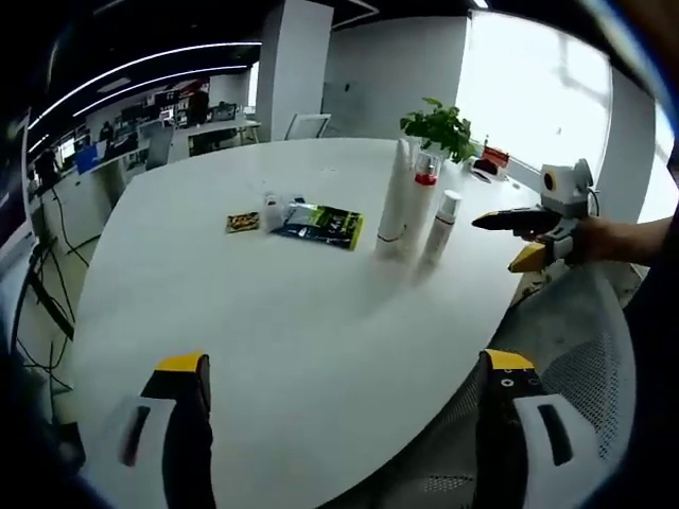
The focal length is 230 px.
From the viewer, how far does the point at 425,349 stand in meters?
0.231

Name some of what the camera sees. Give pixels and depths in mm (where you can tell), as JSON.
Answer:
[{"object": "white table", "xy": [265, 308], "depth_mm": 254}, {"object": "small white bottle", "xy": [440, 225], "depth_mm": 309}, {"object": "brown packet", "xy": [242, 223], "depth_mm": 394}, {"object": "grey mesh chair", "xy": [573, 339]}, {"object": "tall white tube", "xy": [395, 202], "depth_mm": 297}, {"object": "green sachet", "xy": [318, 225], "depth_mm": 405}]

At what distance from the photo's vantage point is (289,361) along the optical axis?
20.5 centimetres

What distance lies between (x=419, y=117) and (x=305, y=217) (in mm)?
866

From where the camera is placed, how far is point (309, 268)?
318 millimetres

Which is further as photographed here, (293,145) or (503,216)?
(293,145)

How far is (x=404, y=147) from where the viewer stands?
0.817 ft

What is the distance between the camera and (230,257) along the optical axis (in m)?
0.317

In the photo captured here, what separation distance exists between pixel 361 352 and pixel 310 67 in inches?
128.50

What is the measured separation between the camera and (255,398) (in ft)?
0.547

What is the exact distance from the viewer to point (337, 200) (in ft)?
1.657

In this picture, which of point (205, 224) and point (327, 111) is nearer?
point (205, 224)

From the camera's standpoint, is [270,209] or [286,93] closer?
[270,209]

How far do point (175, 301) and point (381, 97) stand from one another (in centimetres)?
325.7

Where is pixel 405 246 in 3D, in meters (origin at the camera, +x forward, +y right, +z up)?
(0.382, 0.106, 0.013)

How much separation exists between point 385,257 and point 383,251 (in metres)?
0.012

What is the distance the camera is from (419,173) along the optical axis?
31.1 cm

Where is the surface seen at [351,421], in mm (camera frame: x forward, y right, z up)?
(162, 6, -151)
